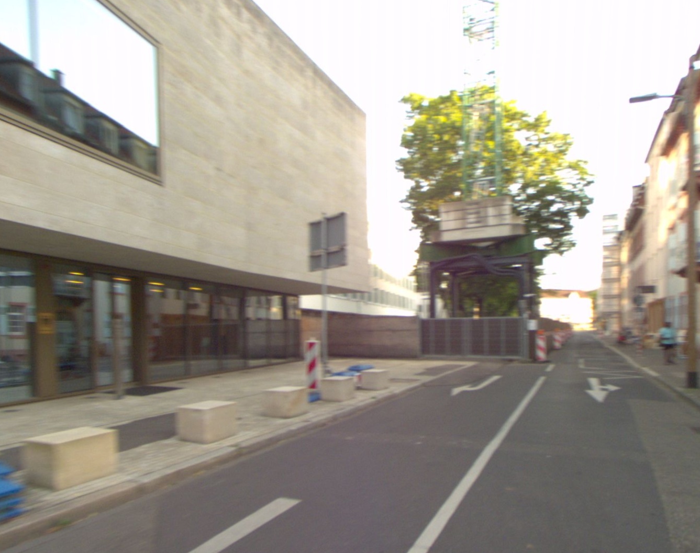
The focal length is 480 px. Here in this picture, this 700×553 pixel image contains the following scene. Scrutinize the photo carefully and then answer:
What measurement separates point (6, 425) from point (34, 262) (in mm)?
3307

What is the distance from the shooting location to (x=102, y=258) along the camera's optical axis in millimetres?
9410

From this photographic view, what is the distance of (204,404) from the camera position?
9.99 m

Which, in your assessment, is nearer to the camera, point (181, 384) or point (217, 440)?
point (217, 440)

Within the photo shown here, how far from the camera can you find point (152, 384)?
13.8m

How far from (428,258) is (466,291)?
57.7 feet

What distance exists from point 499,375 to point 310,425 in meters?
9.75

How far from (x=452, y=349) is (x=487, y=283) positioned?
81.0 feet

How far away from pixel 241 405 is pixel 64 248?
4.37 metres

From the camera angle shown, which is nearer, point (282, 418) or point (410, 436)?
point (410, 436)

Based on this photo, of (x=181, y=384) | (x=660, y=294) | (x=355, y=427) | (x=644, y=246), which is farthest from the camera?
(x=644, y=246)

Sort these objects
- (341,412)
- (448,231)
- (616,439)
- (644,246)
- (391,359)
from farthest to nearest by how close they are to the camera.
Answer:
(644,246) → (448,231) → (391,359) → (341,412) → (616,439)

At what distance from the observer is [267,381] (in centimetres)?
1406

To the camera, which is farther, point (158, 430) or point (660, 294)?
point (660, 294)

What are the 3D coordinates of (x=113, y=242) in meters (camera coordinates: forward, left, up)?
(8.72, 4.16, 0.55)

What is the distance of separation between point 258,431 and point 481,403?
206 inches

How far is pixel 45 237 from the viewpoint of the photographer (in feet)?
24.6

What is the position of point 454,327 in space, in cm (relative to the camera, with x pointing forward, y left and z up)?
(2201, -492, -243)

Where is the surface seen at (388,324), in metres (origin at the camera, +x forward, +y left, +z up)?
(23.80, -1.95, -2.49)

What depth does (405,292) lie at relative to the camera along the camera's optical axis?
7578 cm

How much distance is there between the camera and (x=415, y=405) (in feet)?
33.4

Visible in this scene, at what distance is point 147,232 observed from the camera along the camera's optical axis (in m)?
9.56

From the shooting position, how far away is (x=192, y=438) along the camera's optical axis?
20.0 ft
